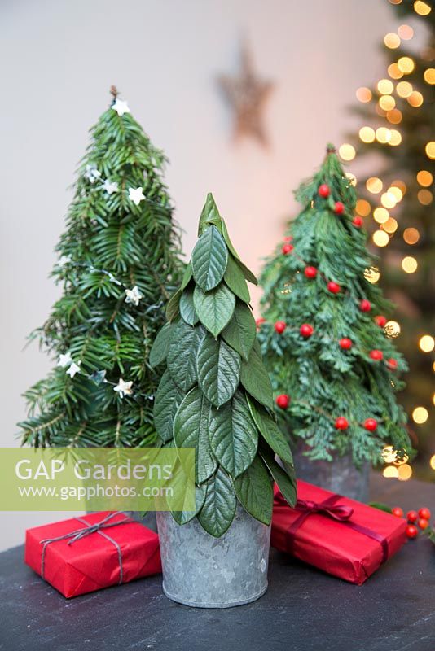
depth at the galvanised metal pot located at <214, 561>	105.4 cm
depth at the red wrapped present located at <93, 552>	109.8 cm
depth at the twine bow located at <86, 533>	113.4 cm
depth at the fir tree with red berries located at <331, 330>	127.0 cm
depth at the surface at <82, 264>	118.3 cm
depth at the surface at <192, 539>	105.7 cm
